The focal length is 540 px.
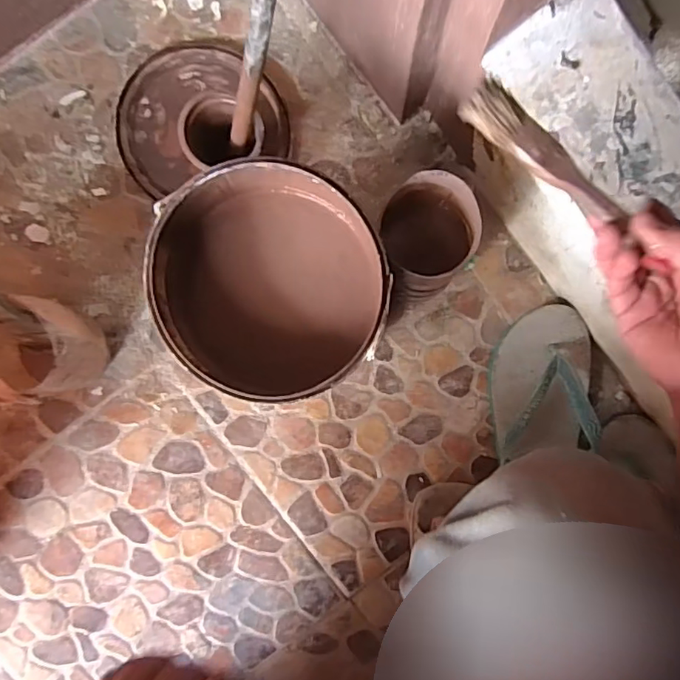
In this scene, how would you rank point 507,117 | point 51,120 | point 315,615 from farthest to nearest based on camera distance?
point 51,120
point 315,615
point 507,117

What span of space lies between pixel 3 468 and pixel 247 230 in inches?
15.47

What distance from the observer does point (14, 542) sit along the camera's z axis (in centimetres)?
61.4

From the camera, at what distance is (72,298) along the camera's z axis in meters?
0.628

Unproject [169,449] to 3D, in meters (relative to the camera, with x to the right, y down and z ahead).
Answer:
(-0.185, 0.124, 0.611)

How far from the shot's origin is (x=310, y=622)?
591 mm

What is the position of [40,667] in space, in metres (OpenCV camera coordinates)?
(-0.337, 0.374, 0.613)

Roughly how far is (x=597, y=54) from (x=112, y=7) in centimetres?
50.6

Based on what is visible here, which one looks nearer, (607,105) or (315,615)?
(607,105)

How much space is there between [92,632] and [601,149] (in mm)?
716

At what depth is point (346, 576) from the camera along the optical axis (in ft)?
1.952

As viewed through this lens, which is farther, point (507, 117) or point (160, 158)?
point (160, 158)

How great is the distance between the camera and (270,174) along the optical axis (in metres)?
0.451

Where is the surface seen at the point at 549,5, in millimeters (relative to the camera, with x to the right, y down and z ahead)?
(177, -274, 469)

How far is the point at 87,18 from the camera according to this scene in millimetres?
662

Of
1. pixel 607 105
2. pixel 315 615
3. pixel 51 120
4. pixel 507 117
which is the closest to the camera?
pixel 507 117

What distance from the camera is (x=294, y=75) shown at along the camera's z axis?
639mm

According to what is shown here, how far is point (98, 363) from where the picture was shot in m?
0.575

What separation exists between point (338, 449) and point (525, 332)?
0.245 metres

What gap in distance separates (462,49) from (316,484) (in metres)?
0.446

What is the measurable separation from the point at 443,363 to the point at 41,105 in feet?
1.677

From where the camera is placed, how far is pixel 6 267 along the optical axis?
63.7cm

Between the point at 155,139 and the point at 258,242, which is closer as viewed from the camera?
the point at 258,242
